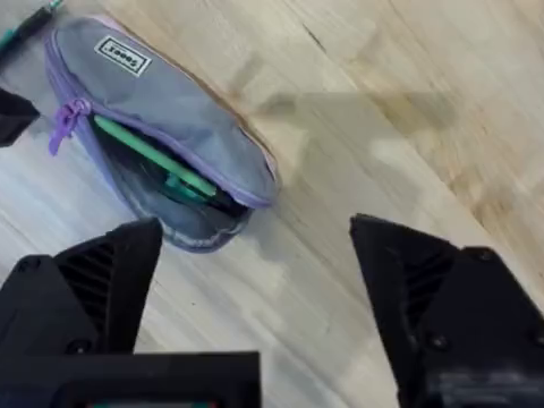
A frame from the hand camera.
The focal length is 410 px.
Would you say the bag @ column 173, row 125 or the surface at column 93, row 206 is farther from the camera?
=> The surface at column 93, row 206
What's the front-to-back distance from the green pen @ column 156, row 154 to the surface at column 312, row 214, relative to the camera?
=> ~8.2 centimetres
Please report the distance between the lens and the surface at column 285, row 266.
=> ~41.5 centimetres
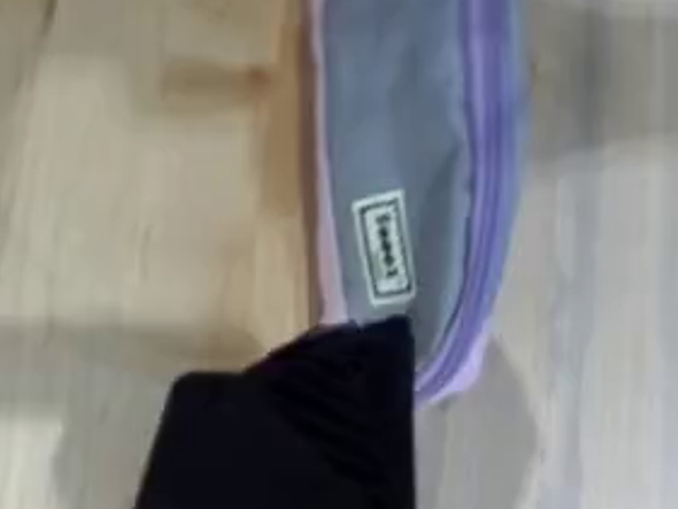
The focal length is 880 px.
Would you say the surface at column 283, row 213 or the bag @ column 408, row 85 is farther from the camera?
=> The surface at column 283, row 213
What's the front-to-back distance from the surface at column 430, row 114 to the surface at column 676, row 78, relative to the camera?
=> ~13.0 centimetres
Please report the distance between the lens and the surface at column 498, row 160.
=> ~29.5 centimetres
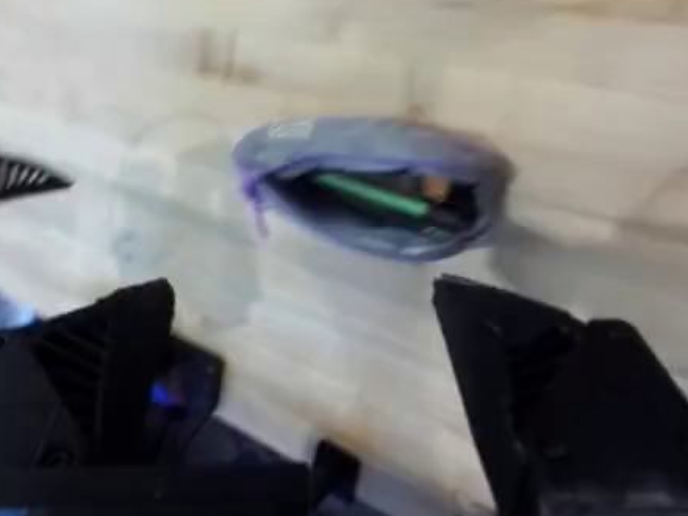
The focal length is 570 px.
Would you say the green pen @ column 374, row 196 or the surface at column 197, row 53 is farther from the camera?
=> The surface at column 197, row 53
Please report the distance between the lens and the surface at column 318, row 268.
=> ~53.8 centimetres
